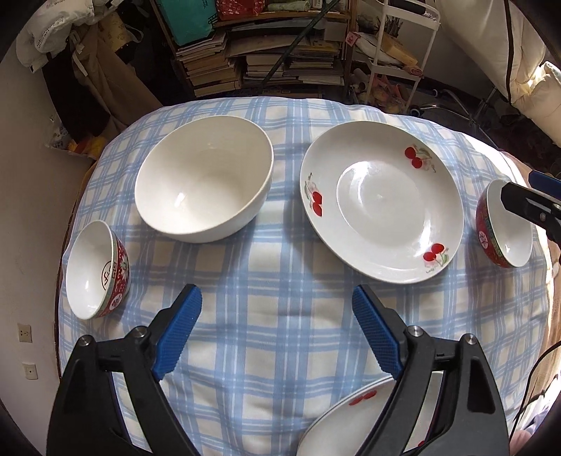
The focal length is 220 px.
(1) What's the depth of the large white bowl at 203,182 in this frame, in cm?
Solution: 23.5 centimetres or so.
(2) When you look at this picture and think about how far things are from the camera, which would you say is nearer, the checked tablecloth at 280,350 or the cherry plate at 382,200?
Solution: It's the checked tablecloth.
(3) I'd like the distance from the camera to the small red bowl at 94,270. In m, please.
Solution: Maybe 0.202 metres.
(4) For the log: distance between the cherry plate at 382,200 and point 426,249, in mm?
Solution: I'd say 72 millimetres.
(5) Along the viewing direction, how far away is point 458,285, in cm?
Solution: Roughly 17.1 centimetres.
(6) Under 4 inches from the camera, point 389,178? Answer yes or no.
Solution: No
